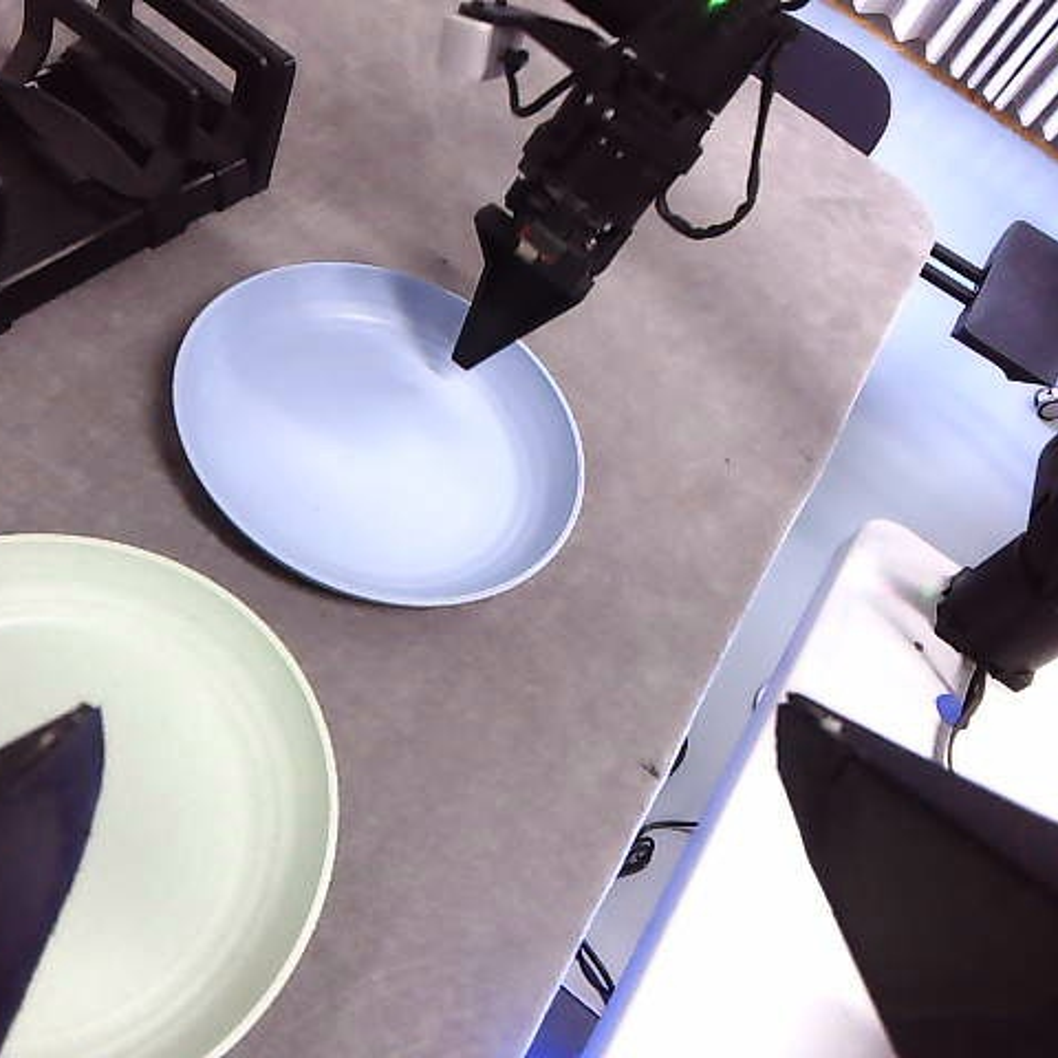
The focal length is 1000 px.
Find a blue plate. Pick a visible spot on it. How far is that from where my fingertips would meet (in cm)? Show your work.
Where the fingertips would meet: pixel (441, 732), depth ≈ 13.3 cm
Blue plate: pixel (408, 479), depth ≈ 48.3 cm
Forward = object depth - fingertip depth = 48.3 - 13.3 = 35.0 cm
Right of the fingertips ≈ -1.6 cm
Down from the fingertips ≈ -5.2 cm
Total distance = √(forward² + right² + down²) = √(35.0² + (-1.6)² + (-5.2)²) = 35.4 cm
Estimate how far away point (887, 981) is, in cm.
10.2
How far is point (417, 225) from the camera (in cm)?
59.2
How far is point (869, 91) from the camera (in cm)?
163.9
